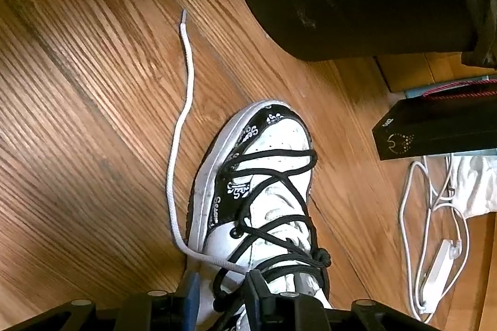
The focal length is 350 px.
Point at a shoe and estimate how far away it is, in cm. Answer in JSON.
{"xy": [249, 217], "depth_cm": 22.6}
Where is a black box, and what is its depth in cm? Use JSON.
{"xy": [474, 116], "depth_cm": 37.5}
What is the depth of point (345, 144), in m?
0.442
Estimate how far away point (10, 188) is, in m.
0.187
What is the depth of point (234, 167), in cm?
24.6
